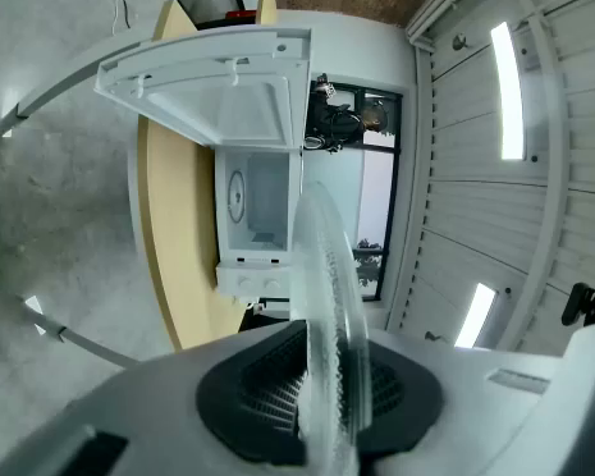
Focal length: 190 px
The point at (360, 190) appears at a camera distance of 107 in.
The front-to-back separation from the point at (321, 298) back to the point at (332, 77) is 80 in.
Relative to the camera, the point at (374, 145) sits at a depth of 100 in.
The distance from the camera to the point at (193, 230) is 18 in.
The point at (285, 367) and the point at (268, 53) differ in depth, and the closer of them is the point at (285, 367).
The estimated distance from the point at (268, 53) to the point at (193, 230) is 17 in.
